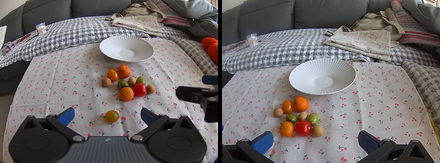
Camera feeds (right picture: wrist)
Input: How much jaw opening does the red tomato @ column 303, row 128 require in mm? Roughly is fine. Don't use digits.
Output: Forty millimetres
